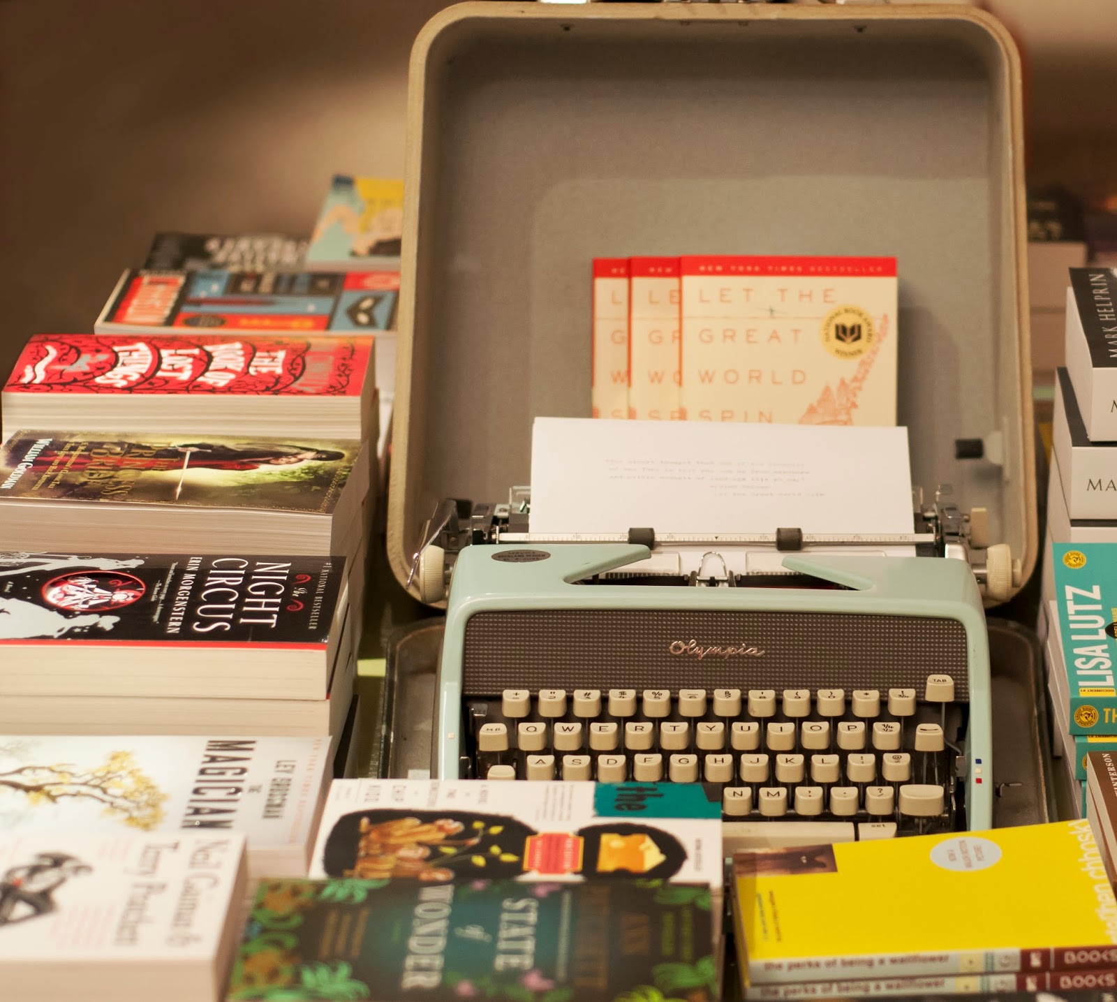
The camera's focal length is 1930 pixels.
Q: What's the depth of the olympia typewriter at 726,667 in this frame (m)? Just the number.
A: 1.087
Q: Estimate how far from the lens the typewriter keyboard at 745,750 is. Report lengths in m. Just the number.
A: 1.087
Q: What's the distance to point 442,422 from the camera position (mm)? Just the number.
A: 1345
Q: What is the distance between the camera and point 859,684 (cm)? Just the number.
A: 108.5
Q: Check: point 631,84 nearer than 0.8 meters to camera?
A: no
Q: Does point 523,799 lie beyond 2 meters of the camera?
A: no
